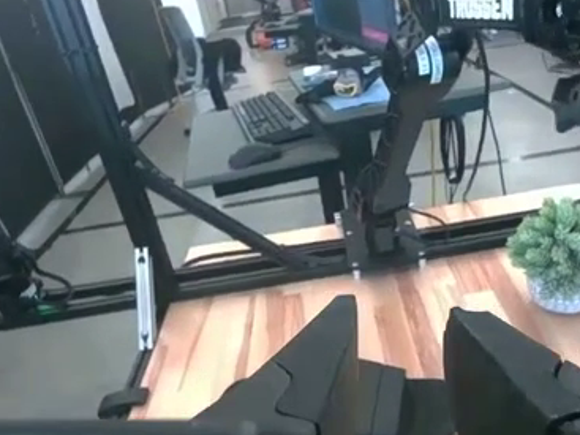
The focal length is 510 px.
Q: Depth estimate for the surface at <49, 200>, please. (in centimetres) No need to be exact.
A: 372
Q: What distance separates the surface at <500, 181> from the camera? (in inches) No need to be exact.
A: 113
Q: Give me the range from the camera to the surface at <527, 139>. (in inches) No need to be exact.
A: 134
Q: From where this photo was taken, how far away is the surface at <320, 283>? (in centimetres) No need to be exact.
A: 82
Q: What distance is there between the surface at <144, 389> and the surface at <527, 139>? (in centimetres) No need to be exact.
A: 339
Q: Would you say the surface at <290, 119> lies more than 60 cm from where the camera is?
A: yes
